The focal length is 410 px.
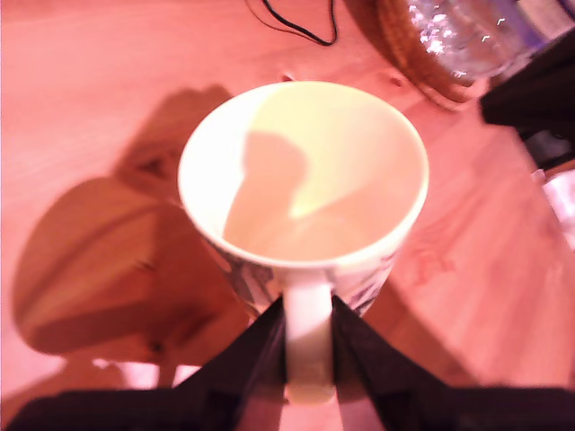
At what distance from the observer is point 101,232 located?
0.644ft

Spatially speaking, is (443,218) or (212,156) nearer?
(212,156)

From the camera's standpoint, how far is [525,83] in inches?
6.95

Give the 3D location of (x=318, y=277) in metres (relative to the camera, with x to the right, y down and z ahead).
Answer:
(0.006, 0.016, 0.117)

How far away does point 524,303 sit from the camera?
458 millimetres

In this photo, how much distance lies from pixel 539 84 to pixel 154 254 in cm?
19.4

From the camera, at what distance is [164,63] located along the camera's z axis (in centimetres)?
25.4

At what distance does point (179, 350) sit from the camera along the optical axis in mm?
201

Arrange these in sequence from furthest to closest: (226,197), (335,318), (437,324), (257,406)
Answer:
(437,324) > (226,197) > (335,318) > (257,406)

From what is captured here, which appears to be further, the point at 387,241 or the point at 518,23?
the point at 518,23

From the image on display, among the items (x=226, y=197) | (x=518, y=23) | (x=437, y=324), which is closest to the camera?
(x=226, y=197)

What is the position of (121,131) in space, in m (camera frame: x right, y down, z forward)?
(-0.095, -0.050, 0.220)

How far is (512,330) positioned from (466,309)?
8.2 cm

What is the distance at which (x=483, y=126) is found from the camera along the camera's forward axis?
22.01 inches

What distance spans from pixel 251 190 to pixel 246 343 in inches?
3.79

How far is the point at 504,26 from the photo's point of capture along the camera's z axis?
0.397 meters

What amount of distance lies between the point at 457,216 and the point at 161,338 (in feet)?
1.098

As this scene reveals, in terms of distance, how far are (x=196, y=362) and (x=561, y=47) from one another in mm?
221

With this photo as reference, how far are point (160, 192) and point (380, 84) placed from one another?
0.281m

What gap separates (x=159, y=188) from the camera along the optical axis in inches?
8.81

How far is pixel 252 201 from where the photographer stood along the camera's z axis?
18.9cm

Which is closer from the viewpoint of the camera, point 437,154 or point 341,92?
point 341,92

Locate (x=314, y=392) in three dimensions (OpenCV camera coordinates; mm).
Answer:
(5, 48, 115)
